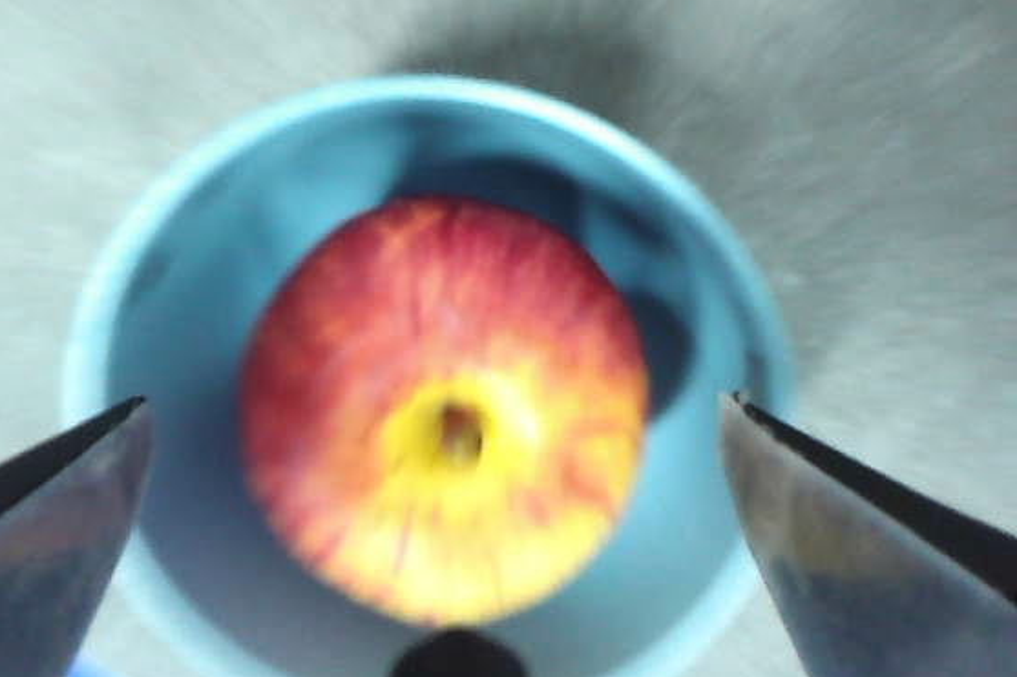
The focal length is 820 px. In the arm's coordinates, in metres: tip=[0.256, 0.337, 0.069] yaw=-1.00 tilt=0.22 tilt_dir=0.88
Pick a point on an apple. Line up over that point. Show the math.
Apple: pixel (446, 409)
Going straight down, the gripper lands at: (446, 418)
Gap right in the image ≈ 0.000 m
Gap up in the image ≈ 0.002 m
Image right, in the arm's axes = (cos(yaw), sin(yaw)) = (cos(-1.00), sin(-1.00)) = (0.540, -0.841)
Image up, in the arm's axes = (-sin(yaw), cos(yaw)) = (0.841, 0.540)
Move = gap right * image right + gap up * image up = 0.000 * (0.540, -0.841) + 0.002 * (0.841, 0.540) = (0.002, 0.001) m
Goal = tip + move = (0.256, 0.337) + (0.002, 0.001) = (0.258, 0.338) m
Distance to move = sqrt(0.002^2 + 0.001^2) = 0.002 m
Already lined up (within 0.02 m)? 0.002 < 0.02, so yes
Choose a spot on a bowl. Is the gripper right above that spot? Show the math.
Bowl: pixel (161, 320)
Going straight down, the gripper lands at: (446, 418)
Gap right in the image ≈ -0.054 m
Gap up in the image ≈ 0.011 m
Image right, in the arm's axes = (cos(yaw), sin(yaw)) = (cos(-1.00), sin(-1.00)) = (0.540, -0.841)
Image up, in the arm's axes = (-sin(yaw), cos(yaw)) = (0.841, 0.540)
Move = gap right * image right + gap up * image up = -0.054 * (0.540, -0.841) + 0.011 * (0.841, 0.540) = (-0.020, 0.051) m
Goal = tip + move = (0.256, 0.337) + (-0.020, 0.051) = (0.236, 0.388) m
Distance to move = sqrt((-0.020)^2 + 0.051^2) = 0.055 m
Lined up (within 0.02 m)? 0.055 >= 0.02, so no
